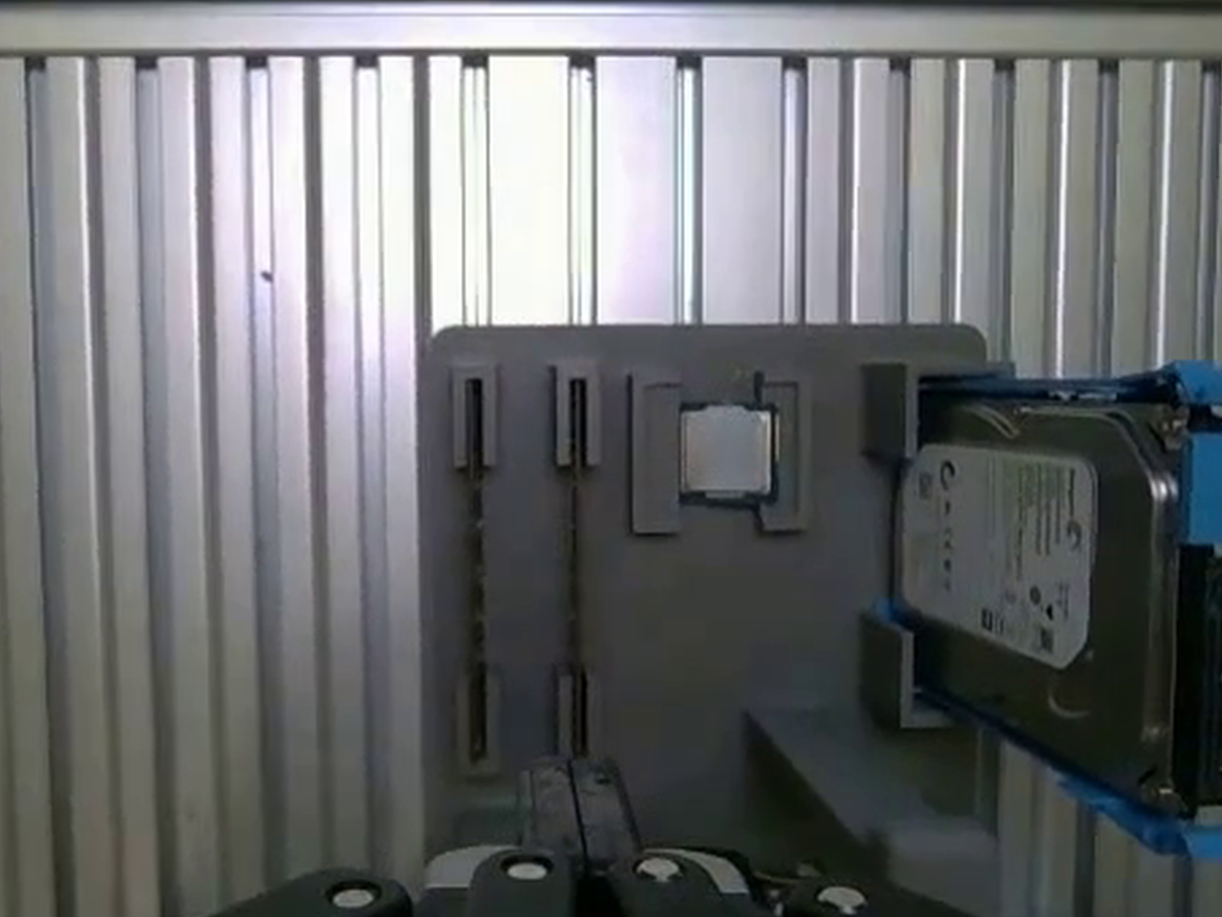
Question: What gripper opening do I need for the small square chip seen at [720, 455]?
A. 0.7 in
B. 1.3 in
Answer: B

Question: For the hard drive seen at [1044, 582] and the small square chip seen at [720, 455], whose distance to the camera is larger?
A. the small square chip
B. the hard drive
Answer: A

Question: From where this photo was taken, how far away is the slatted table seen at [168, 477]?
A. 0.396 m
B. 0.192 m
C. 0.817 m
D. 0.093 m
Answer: A

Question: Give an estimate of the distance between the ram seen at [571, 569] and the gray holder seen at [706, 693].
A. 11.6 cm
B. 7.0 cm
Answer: B

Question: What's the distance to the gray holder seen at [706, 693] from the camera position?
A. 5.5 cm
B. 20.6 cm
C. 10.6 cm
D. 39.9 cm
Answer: D

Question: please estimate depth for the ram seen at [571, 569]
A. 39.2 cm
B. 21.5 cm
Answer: A

